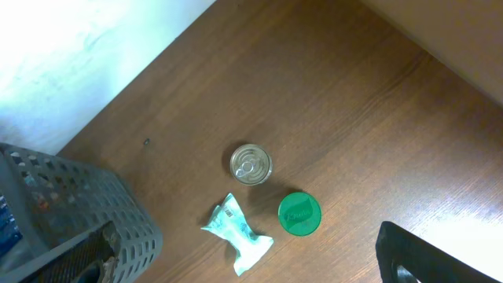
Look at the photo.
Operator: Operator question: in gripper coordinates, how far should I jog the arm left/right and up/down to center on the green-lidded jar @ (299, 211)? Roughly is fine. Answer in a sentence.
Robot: Move the gripper 8 cm right and 19 cm down.
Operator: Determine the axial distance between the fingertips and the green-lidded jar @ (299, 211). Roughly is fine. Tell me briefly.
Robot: 24 cm ahead.
